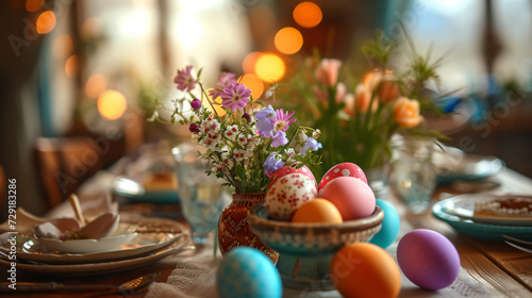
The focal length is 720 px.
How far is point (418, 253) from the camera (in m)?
0.659
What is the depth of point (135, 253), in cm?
73.4
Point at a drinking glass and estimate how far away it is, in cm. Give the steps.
Location: (198, 192)
Edges: (186, 143), (208, 241)
Size in pixels = √((208 - 186)² + (241 - 143)²) = 100 px
Physical size ≈ 12.5 cm
Distance = focal length × physical size / size in pixels = 720 × 12.5 / 100 = 90.0 cm
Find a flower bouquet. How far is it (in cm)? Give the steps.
Location: (240, 144)
Edges: (189, 65), (266, 248)
Size in pixels = √((266 - 189)² + (248 - 65)²) = 199 px
Physical size ≈ 19.2 cm
Distance = focal length × physical size / size in pixels = 720 × 19.2 / 199 = 69.5 cm
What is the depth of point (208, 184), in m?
0.910
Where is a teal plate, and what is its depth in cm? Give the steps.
Location: (143, 194)
Edges: (113, 185), (179, 201)
Size in pixels = √((179 - 113)² + (201 - 185)²) = 68 px
Physical size ≈ 10.6 cm
Distance = focal length × physical size / size in pixels = 720 × 10.6 / 68 = 112.2 cm
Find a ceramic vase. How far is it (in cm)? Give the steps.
Location: (240, 226)
Edges: (234, 193), (245, 245)
Size in pixels = √((245 - 234)² + (245 - 193)²) = 53 px
Physical size ≈ 5.3 cm
Distance = focal length × physical size / size in pixels = 720 × 5.3 / 53 = 72.0 cm
